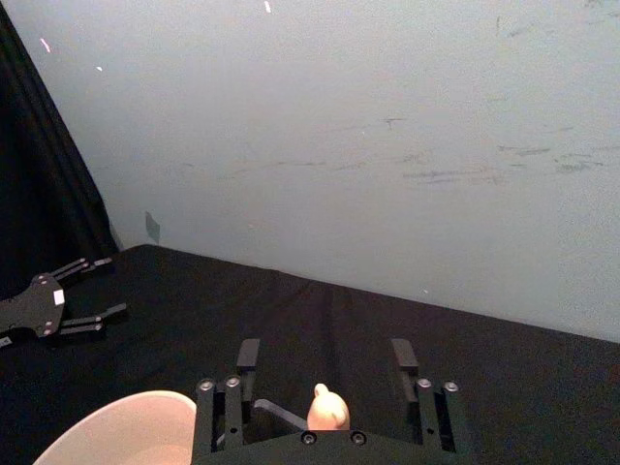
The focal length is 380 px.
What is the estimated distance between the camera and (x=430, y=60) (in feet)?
1.125

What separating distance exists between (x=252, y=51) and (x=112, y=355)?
16.84 inches

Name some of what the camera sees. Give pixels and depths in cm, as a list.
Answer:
- dark curtain (38, 175): 88.3 cm

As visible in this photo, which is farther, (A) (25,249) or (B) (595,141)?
(A) (25,249)

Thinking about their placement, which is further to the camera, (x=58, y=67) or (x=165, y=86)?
(x=58, y=67)

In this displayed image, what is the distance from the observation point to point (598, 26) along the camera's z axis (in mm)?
266

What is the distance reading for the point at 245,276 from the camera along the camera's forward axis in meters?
0.623

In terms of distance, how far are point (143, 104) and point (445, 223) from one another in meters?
0.535

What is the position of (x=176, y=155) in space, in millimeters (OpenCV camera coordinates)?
(-226, -134, 657)

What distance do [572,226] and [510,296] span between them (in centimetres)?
9.9

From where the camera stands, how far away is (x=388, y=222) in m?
0.449

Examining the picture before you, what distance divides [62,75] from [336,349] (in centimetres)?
79.4

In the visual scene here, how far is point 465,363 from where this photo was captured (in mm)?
357

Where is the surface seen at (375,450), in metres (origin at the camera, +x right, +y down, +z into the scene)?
(0.017, 0.056, 0.097)

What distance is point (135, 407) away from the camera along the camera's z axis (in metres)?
0.309

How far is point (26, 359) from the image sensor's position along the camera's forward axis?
0.532 m

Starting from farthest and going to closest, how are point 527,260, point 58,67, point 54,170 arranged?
point 54,170
point 58,67
point 527,260

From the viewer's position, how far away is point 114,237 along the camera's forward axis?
1006 millimetres
